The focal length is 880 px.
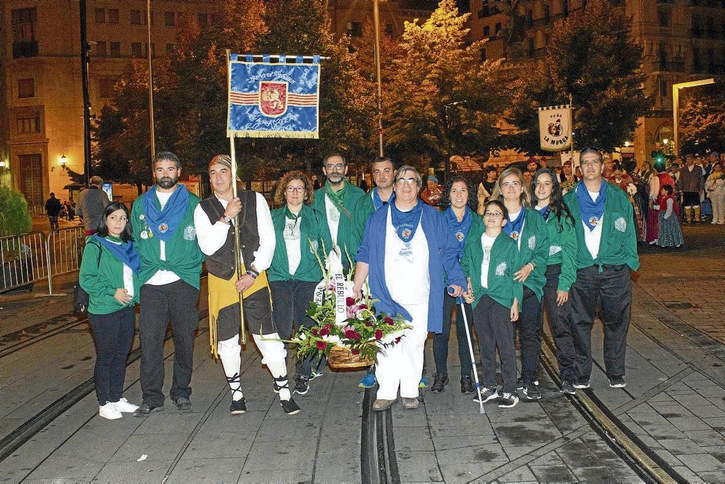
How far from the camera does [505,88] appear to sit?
46625 millimetres

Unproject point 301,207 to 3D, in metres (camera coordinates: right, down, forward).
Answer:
(-0.56, -0.32, 8.14)

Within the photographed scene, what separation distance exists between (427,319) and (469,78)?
36728 millimetres

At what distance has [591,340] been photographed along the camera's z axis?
10047 millimetres

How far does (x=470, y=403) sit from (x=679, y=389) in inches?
71.9

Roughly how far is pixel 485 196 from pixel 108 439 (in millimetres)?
12179

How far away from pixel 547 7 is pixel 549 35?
264cm

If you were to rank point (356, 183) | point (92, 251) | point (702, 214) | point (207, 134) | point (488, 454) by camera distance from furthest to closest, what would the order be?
point (356, 183), point (207, 134), point (702, 214), point (92, 251), point (488, 454)

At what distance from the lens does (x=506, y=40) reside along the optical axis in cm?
7375

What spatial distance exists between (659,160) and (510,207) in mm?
26821

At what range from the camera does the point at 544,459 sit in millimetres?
5859

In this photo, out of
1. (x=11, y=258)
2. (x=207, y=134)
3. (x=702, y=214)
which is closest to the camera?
(x=11, y=258)

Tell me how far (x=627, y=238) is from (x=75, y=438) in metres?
4.88

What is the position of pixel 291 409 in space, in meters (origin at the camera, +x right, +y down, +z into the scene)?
(-0.59, 1.38, 7.27)

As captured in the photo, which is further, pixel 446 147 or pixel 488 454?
pixel 446 147

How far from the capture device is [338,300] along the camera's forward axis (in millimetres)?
7602

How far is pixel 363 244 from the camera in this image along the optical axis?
7.48m

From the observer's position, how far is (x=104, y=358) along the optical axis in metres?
7.35

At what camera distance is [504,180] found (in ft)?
24.8

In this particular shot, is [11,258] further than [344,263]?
Yes

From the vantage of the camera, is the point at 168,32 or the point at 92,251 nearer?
the point at 92,251

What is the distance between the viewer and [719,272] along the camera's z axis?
15.2 meters

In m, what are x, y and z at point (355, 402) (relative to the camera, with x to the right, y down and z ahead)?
(-0.06, 1.39, 7.62)
